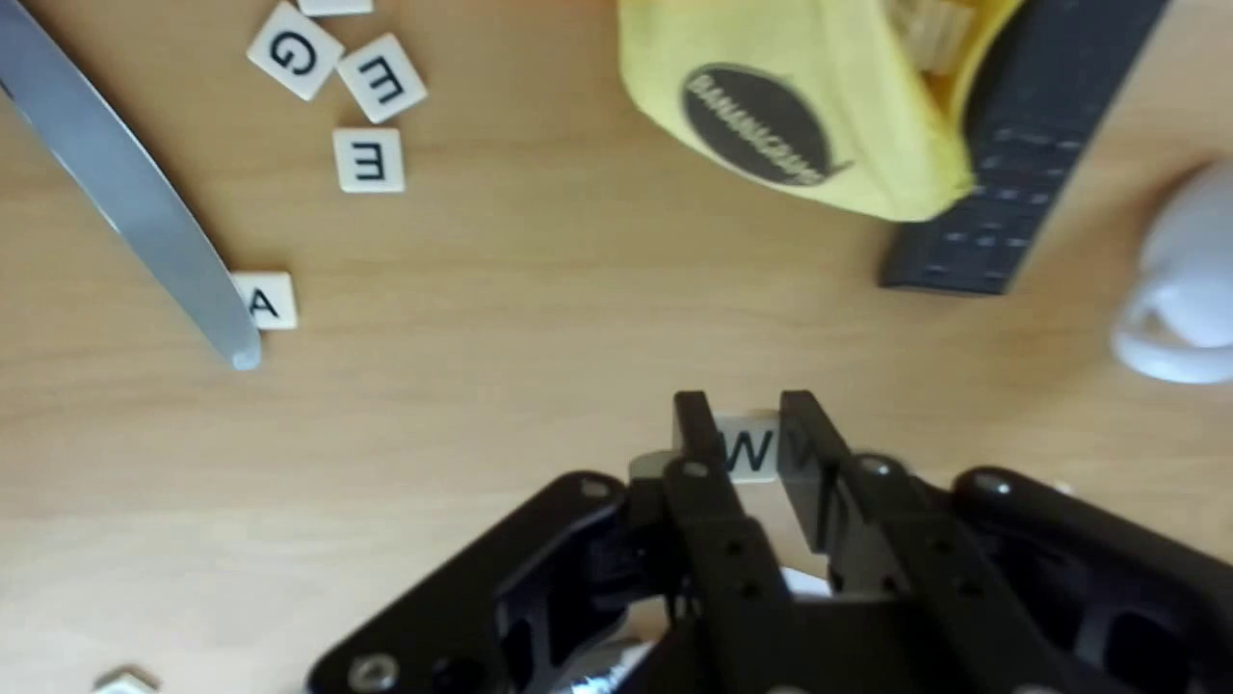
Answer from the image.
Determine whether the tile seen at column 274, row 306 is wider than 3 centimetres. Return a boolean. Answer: False
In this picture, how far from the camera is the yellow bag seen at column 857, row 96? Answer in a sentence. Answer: The distance from the camera to the yellow bag seen at column 857, row 96 is 18.5 centimetres.
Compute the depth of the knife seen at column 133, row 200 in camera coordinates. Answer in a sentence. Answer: The knife seen at column 133, row 200 has a depth from the camera of 20.5 centimetres.
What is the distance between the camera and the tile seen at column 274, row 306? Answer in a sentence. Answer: From where the picture was taken, the tile seen at column 274, row 306 is about 22.8 centimetres away.
